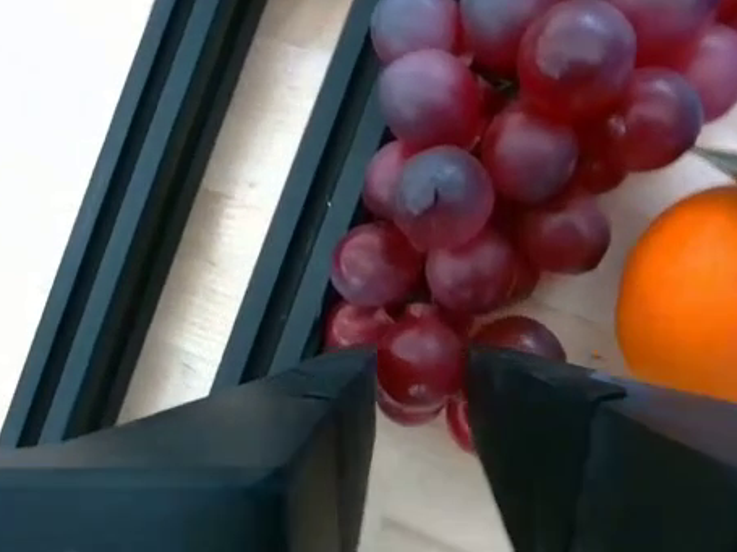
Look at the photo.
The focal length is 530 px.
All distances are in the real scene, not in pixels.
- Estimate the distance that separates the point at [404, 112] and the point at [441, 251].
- 0.03 m.
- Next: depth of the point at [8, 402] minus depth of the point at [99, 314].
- 0.02 m.
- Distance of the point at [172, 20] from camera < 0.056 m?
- No.
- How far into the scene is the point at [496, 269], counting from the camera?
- 0.10 m.
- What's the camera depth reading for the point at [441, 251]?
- 0.10 m.
